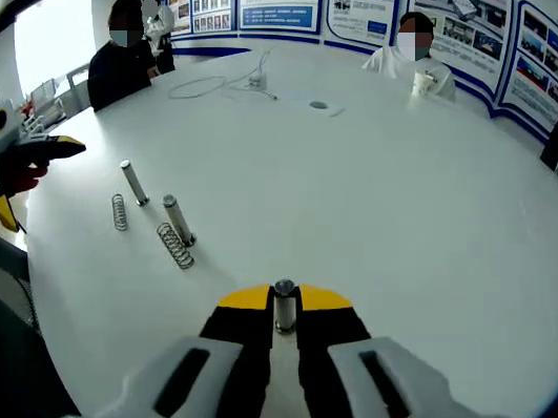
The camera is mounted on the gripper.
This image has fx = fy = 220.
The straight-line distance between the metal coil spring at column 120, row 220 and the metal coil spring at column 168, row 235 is 75 mm.
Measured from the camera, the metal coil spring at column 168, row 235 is 193 mm away.
